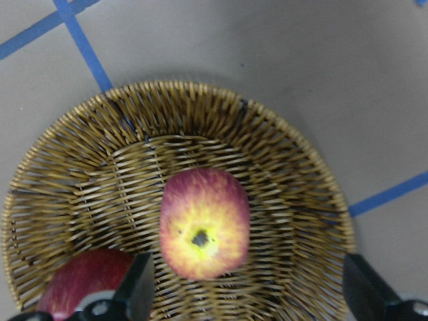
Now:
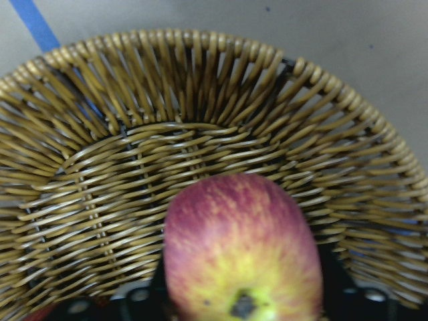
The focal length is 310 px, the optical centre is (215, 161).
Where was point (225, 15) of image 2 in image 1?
[215, 68]
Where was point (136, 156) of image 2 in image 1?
[153, 155]
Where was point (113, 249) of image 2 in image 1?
[134, 219]
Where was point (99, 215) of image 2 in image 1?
[126, 194]
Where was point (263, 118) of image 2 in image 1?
[235, 134]
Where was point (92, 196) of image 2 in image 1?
[123, 181]
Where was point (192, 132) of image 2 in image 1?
[190, 141]
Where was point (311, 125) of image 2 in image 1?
[264, 140]
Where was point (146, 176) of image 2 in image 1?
[159, 169]
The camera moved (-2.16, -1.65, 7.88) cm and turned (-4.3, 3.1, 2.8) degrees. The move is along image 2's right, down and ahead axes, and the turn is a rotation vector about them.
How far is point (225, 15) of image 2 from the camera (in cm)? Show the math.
In image 1: (215, 68)
Lens distortion: small
Without the rotation = (215, 68) rotated by (4.3, -3.1, -2.8) degrees = (193, 42)
Shift in x = 193 - 225 = -32 px
Pixels from centre = 193 - 215 = -22 px
Depth = (focal length * move right - pixels from centre * move ahead) / shift = (310 * (-2.16) - (-22) * 7.88) / (-32) = (-669.6 - (-173.36)) / (-32) = -496.24 / (-32) = 15.5 cm
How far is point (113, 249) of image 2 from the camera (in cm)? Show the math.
In image 1: (134, 219)
Lens distortion: small
Without the rotation = (134, 219) rotated by (4.3, -3.1, -2.8) degrees = (119, 200)
Shift in y = 200 - 249 = -49 px
Pixels from centre = 200 - 161 = 39 px
Depth = (focal length * move down - pixels from centre * move ahead) / shift = (310 * (-1.65) - 39 * 7.88) / (-49) = (-511.5 - 307.32) / (-49) = -818.82 / (-49) = 16.7 cm
